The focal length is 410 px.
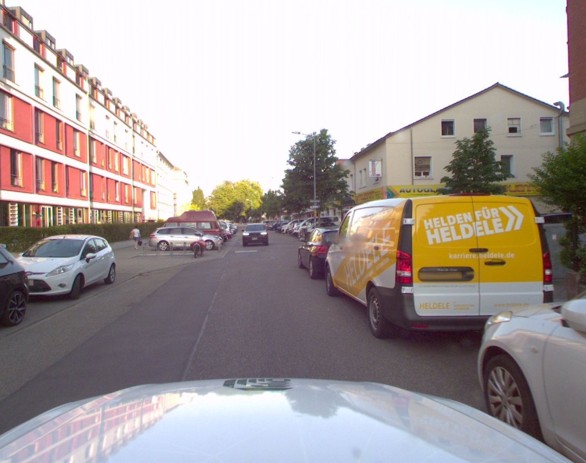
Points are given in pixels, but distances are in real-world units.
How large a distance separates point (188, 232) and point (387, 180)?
55.2ft

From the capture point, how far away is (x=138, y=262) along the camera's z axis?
1765 centimetres

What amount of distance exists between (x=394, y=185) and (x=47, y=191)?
26959 mm

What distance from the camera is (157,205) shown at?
66.5 m

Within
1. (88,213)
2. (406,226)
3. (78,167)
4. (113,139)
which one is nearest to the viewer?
(406,226)

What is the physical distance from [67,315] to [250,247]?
19503mm

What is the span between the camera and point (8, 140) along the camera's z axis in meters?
24.9

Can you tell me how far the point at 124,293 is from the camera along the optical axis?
9968mm

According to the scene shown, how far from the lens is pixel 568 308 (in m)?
2.39

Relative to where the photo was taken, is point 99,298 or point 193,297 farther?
point 99,298

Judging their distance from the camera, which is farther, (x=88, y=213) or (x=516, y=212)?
(x=88, y=213)

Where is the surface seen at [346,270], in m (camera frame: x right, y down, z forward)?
(0.88, 0.66, 7.17)

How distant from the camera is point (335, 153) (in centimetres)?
3743

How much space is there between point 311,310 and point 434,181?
2902cm

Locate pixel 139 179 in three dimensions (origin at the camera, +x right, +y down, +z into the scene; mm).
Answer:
(-21778, -7191, 56075)

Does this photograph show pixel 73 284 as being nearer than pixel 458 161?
Yes

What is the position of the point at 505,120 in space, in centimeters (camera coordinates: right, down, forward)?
(1656, -868, 3435)

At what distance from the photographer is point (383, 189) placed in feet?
112

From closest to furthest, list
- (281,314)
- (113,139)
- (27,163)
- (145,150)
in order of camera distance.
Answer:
(281,314), (27,163), (113,139), (145,150)

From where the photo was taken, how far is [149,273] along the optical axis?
14.4 meters

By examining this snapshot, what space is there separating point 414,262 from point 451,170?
27697 mm

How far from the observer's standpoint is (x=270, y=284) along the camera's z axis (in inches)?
419

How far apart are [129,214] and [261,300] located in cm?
4718
